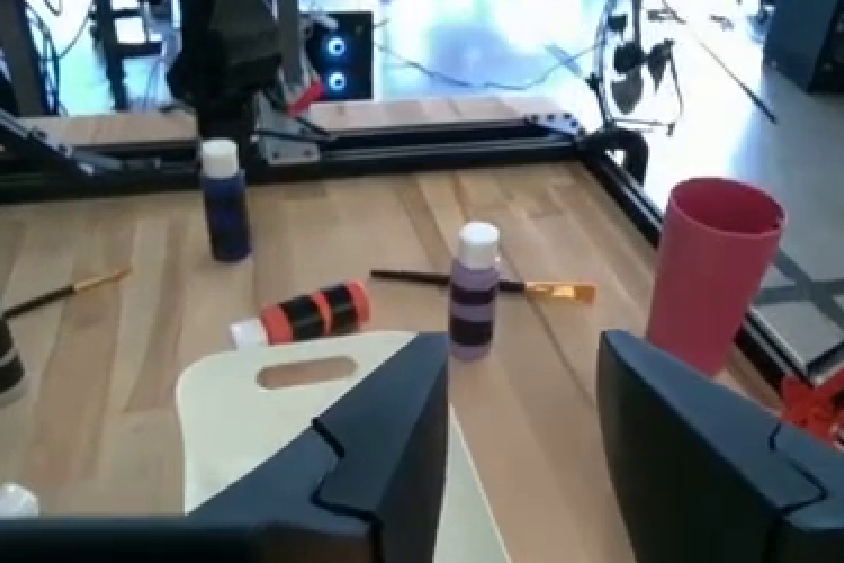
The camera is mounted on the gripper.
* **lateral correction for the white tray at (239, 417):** Left
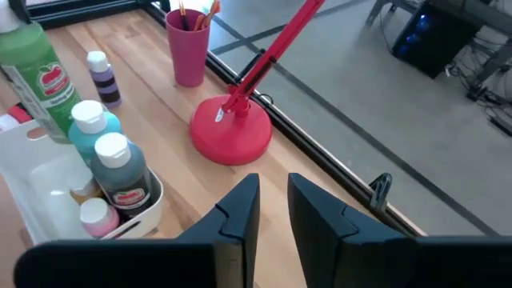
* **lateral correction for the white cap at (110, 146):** Left
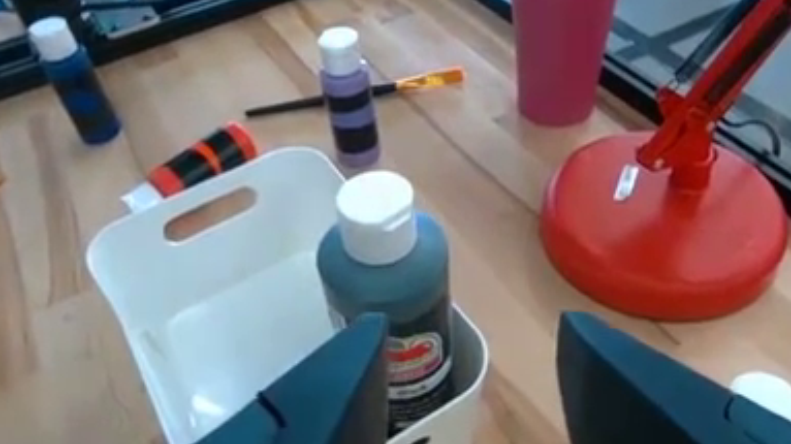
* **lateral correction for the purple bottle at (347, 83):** Left
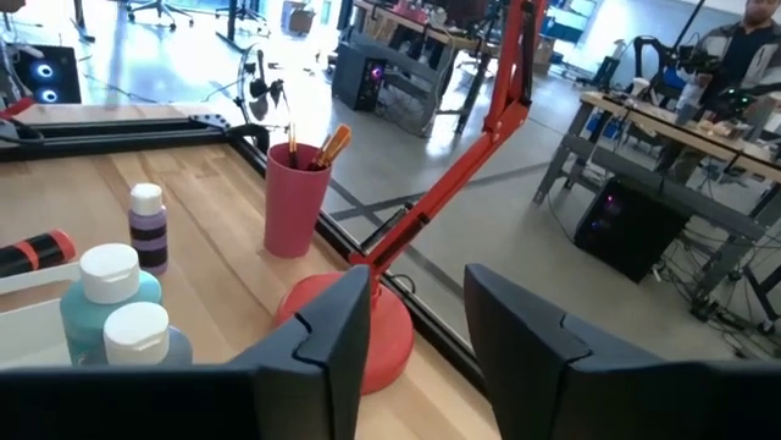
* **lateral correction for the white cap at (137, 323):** Left
